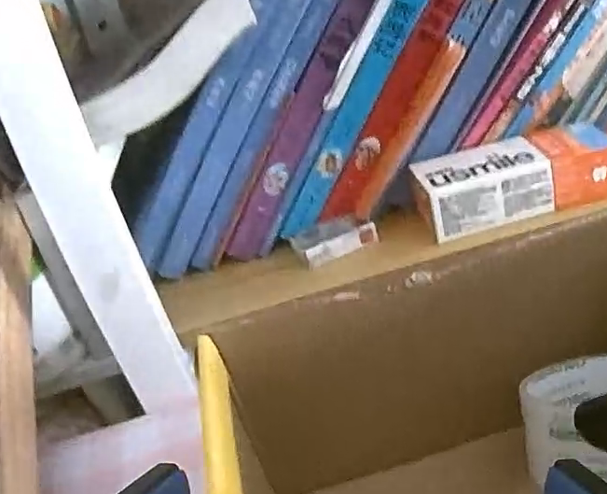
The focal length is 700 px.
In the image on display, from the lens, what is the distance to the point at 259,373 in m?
0.316

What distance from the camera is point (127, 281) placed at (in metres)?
0.411

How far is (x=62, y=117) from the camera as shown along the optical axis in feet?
1.186

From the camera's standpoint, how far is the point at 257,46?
0.452 metres

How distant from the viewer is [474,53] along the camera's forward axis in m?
0.467

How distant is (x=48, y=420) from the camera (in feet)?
1.598

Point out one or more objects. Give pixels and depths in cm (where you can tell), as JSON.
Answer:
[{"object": "shelf", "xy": [259, 289]}, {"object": "book spines", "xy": [396, 91], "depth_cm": 47.3}]

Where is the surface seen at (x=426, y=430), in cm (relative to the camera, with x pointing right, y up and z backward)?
(6.3, -9.4, -34.7)

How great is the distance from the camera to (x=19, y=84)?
1.144 feet

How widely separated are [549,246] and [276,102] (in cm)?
23.0

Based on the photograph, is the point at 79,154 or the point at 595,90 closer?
the point at 79,154

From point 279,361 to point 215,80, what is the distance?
0.737 feet

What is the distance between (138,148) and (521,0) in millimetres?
295

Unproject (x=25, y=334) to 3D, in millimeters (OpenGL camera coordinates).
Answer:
(-177, -52, -415)

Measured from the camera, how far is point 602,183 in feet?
1.508

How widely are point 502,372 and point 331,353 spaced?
0.296 ft

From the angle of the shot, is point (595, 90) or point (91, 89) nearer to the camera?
point (91, 89)

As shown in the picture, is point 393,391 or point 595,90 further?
point 595,90
